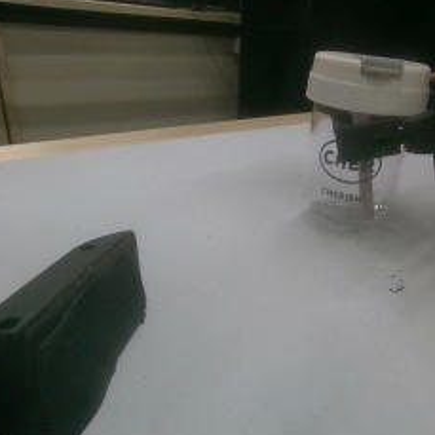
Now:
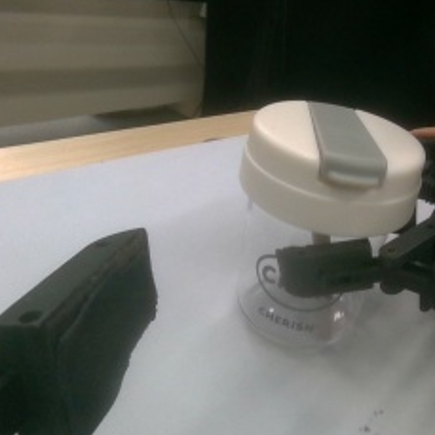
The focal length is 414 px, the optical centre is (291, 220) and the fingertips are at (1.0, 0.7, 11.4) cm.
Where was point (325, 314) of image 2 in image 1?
[369, 190]
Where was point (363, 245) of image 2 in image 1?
[392, 122]
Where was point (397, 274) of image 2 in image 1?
[416, 134]
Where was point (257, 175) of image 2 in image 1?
[320, 82]
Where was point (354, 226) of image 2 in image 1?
[385, 106]
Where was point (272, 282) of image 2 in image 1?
[331, 162]
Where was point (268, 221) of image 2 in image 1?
[326, 120]
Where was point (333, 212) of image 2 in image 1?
[370, 96]
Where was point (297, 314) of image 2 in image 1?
[349, 186]
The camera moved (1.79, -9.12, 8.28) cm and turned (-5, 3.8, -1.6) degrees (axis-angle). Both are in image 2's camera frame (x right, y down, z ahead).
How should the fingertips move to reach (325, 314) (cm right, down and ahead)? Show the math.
In image 1: (369, 190)
Lens distortion: small
Without the rotation = (369, 190) rotated by (5, -3.8, 1.6) degrees = (343, 156)
Parallax in y = 156 - 314 = -158 px
Pixels from centre = 156 - 220 = -64 px
Depth = (focal length × move down - pixels from centre × move ahead) / parallax = (414 × (-9.12) - (-64) × 8.28) / (-158) = (-3775.68 - (-529.92)) / (-158) = -3245.76 / (-158) = 20.5 cm
Right of the camera = (x - centre x) × depth / focal length = (325 - 291) × 20.5 / 414 = 1.7 cm
Down from the camera = (y - centre y) × depth / focal length = (314 - 220) × 20.5 / 414 = 4.7 cm
From the fingertips = (right, down, depth) - fingertips = (1.7, 4.7, 20.5) - (1.0, 0.7, 11.4) = (0.7, 4.0, 9.1) cm
Between the fingers? no
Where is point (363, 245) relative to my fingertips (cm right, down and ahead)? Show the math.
In image 1: (392, 122)
Lens distortion: small
Without the rotation = (392, 122) rotated by (5, -3.8, 1.6) degrees = (369, 87)
Parallax in y = 87 - 245 = -158 px
Pixels from centre = 87 - 220 = -133 px
Depth = (focal length × move down - pixels from centre × move ahead) / parallax = (414 × (-9.12) - (-133) × 8.28) / (-158) = (-3775.68 - (-1101.24)) / (-158) = -2674.44 / (-158) = 16.9 cm
Right of the camera = (x - centre x) × depth / focal length = (363 - 291) × 16.9 / 414 = 2.9 cm
Down from the camera = (y - centre y) × depth / focal length = (245 - 220) × 16.9 / 414 = 1.0 cm
From the fingertips = (right, down, depth) - fingertips = (2.9, 1.0, 16.9) - (1.0, 0.7, 11.4) = (1.9, 0.3, 5.5) cm
Between the fingers? no
